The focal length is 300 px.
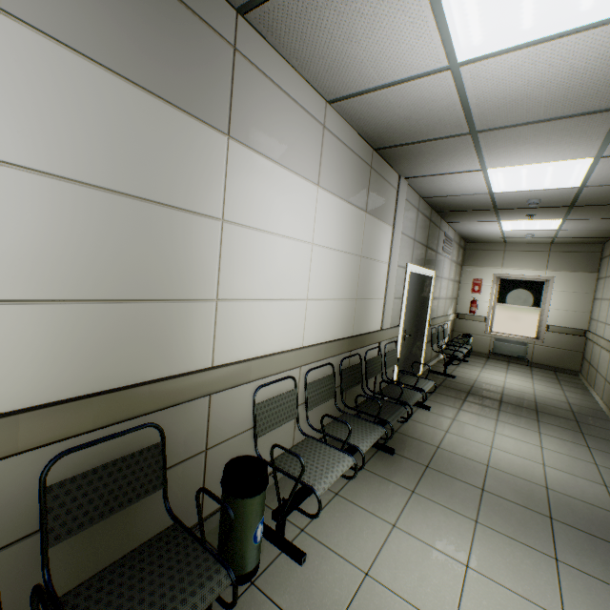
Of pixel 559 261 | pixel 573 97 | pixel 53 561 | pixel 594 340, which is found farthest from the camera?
pixel 559 261

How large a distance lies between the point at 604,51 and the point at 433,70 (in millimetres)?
942

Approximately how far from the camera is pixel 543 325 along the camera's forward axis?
8078mm

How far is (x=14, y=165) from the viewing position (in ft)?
3.66

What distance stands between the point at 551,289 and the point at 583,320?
103 centimetres

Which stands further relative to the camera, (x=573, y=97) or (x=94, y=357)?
(x=573, y=97)

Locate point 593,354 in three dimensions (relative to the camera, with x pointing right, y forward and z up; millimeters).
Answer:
(6333, 6699, -1078)

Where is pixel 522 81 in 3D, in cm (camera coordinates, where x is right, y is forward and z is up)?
(150, 211, 154)

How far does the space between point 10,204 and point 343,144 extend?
2578mm

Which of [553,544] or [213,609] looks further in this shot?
[553,544]

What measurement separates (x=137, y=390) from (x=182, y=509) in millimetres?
948

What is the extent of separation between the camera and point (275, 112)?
2.14 meters

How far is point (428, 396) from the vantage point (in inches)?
205

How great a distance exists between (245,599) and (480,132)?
3952mm

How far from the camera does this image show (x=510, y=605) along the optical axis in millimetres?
1802

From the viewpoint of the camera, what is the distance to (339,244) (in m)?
3.10

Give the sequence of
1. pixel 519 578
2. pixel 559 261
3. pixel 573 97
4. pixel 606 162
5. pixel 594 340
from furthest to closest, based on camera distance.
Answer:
pixel 559 261, pixel 594 340, pixel 606 162, pixel 573 97, pixel 519 578

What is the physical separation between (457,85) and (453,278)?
22.1 feet

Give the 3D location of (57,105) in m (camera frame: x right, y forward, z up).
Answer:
(-0.97, 1.19, 0.78)

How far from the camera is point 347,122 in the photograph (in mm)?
2898

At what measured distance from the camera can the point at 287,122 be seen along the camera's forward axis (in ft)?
7.36

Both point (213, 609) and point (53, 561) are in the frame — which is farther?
point (213, 609)

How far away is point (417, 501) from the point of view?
260 cm
